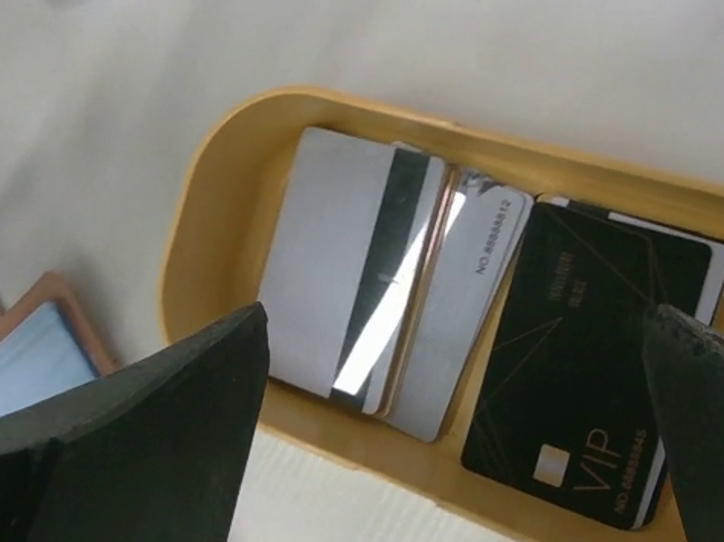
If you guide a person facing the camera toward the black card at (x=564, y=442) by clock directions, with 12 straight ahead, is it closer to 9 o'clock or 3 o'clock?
9 o'clock

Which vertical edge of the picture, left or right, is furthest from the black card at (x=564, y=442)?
left

